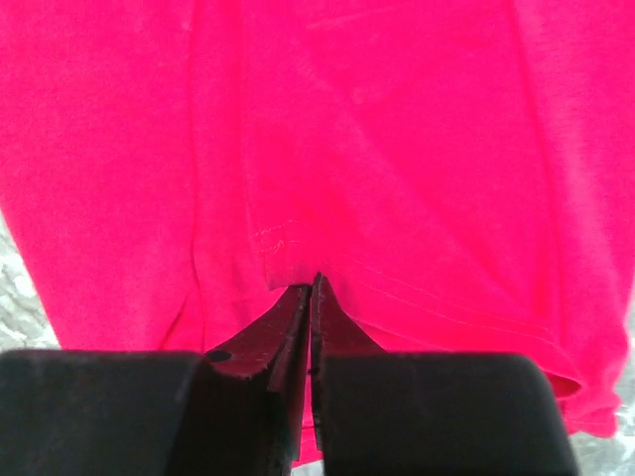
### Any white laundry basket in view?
Nope.

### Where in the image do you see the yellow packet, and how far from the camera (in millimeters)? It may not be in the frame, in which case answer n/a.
n/a

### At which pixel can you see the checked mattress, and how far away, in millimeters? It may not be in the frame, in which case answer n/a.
n/a

